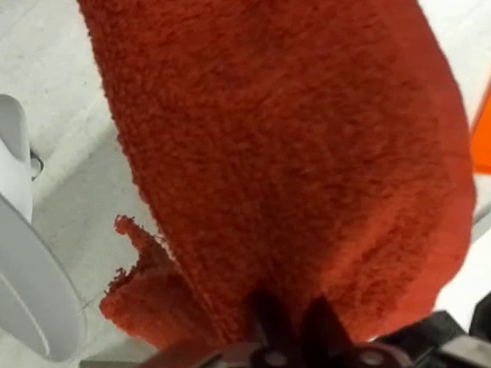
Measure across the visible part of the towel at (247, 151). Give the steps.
Physical size ≈ 9.4 cm
Edge pixels: (126, 156), (469, 142)
Apparent size = √((469 − 126)² + (156 − 142)²) = 343 px
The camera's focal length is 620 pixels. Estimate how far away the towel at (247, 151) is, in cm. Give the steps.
Distance from the camera = focal length × physical size / apparent size = 620 × 9.4 / 343 = 17.0 cm
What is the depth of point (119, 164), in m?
1.25
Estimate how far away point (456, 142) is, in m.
0.17
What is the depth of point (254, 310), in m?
0.16
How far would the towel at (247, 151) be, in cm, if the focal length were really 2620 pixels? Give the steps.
Distance from the camera = focal length × physical size / apparent size = 2620 × 9.4 / 343 = 71.8 cm
